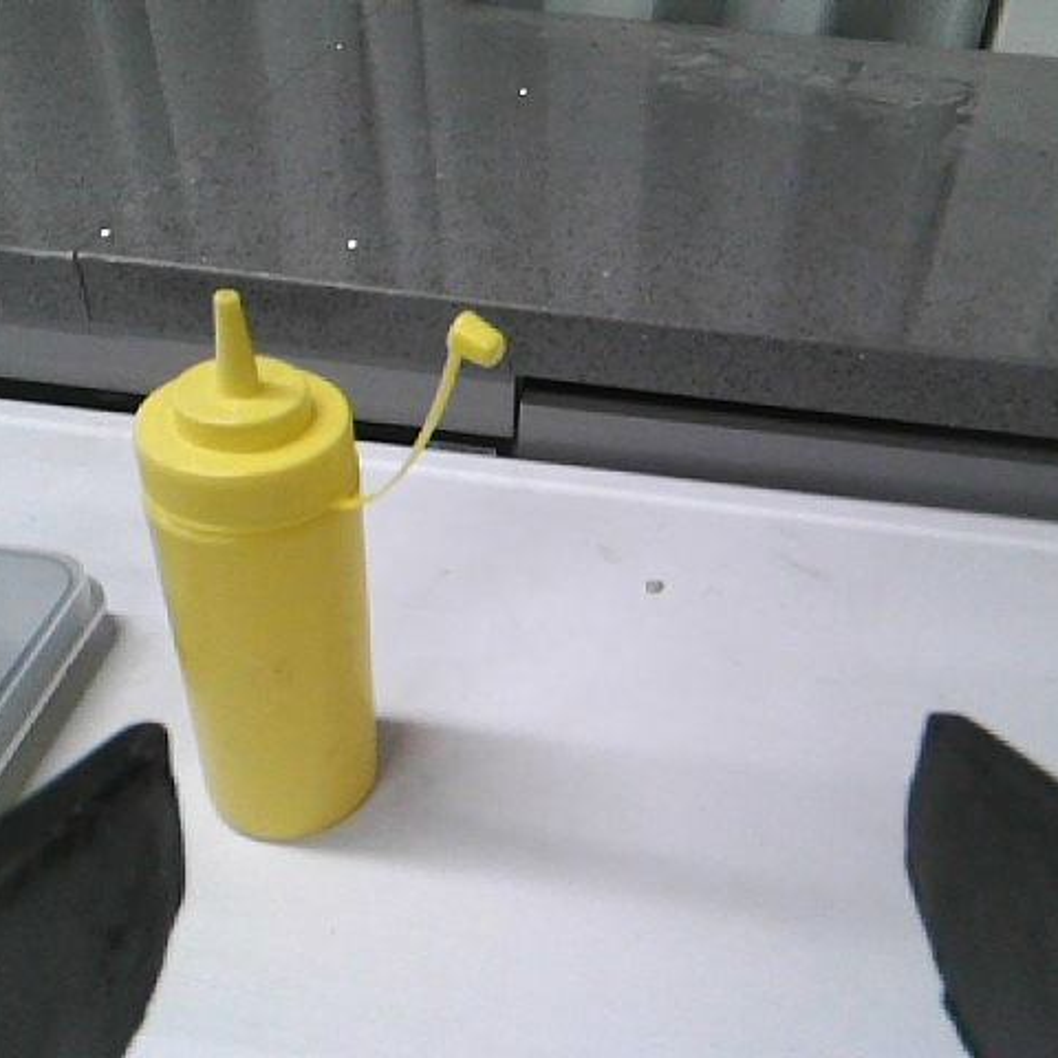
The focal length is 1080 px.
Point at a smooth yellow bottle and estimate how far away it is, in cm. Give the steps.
Pixel: (250, 463)
Edges: (161, 579), (361, 549)
Apparent size = sqrt((361 - 161)**2 + (579 - 549)**2) = 202 px
Actual size ~ 5.8 cm
Distance from the camera = focal length * actual size / apparent size = 1080 * 5.8 / 202 = 31.0 cm
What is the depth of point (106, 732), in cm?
42.4
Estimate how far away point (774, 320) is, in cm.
53.2
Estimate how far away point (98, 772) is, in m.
0.098
